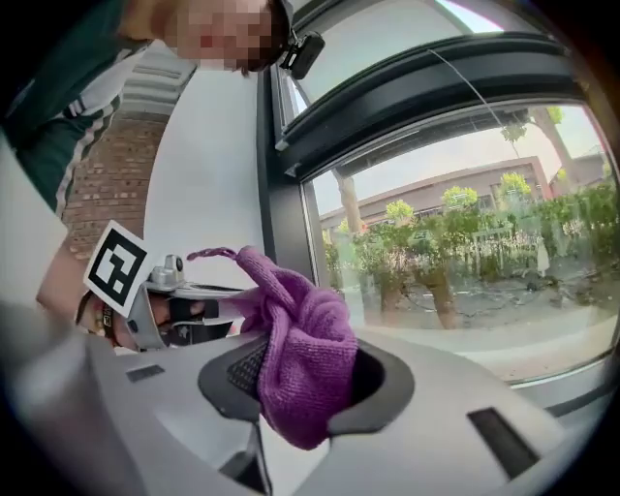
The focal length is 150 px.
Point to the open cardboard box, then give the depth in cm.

Not in view.

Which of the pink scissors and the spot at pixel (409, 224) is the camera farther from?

Not in frame.

